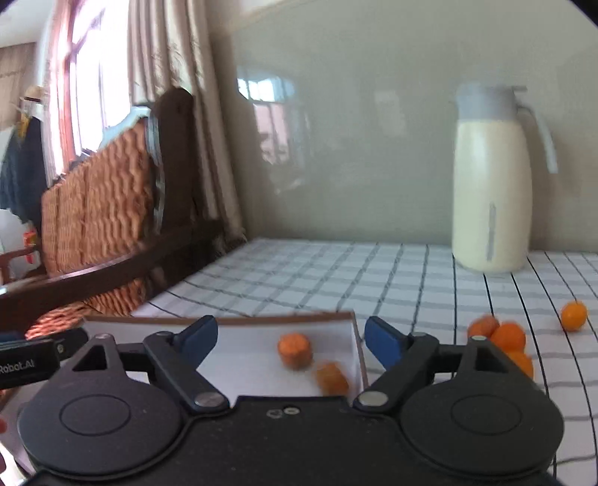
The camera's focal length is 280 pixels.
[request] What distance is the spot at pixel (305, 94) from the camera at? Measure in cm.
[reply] 50.7 cm
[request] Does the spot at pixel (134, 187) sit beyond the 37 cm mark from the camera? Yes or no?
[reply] yes
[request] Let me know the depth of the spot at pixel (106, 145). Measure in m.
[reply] 0.649 m
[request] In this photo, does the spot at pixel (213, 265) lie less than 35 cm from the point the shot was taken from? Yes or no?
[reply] no
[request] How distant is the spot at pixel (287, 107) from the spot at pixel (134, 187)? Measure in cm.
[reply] 38.9 cm
